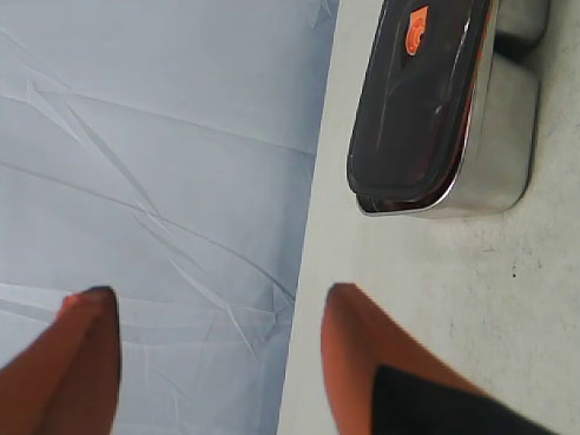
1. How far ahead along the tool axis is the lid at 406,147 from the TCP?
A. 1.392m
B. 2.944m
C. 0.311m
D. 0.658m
C
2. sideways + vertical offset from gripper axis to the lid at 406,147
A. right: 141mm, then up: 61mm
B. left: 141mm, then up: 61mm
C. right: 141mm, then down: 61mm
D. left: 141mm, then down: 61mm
C
